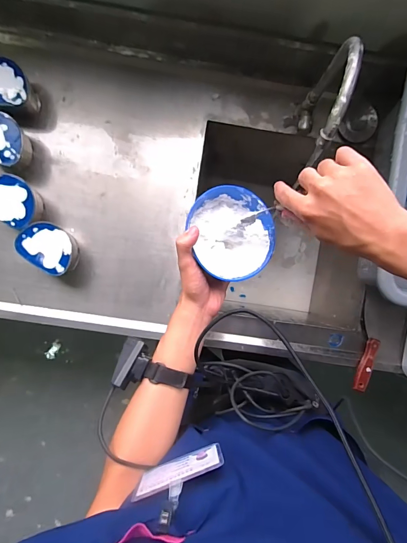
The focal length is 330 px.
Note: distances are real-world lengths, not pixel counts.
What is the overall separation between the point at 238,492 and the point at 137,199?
23.12 inches

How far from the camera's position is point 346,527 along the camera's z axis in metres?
0.244

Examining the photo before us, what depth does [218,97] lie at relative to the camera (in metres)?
0.747

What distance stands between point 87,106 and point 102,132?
0.222ft

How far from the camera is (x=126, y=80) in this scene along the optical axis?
767mm

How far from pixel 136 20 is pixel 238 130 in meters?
0.340

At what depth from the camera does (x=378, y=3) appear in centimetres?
58.6

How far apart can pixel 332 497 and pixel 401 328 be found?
1.896ft

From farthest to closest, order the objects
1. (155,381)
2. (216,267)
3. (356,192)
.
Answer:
(216,267), (155,381), (356,192)

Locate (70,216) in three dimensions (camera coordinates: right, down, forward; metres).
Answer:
(-0.278, -0.114, 0.741)

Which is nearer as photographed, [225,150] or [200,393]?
[200,393]

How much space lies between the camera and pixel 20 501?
157.8cm

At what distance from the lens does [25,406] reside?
5.207ft

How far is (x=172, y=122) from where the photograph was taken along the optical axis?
747mm

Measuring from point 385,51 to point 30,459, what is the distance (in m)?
2.009

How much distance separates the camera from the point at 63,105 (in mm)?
758

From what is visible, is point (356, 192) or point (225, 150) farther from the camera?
point (225, 150)

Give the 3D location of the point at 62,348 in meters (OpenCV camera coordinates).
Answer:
(-0.659, 0.369, 1.595)

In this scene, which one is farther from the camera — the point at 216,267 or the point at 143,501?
the point at 216,267

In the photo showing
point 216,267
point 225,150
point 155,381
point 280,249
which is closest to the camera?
point 155,381

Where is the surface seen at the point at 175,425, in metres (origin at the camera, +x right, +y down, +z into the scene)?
(-0.038, 0.213, 0.446)

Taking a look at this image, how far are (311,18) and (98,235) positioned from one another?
1.932ft

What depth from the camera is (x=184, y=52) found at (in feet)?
2.362
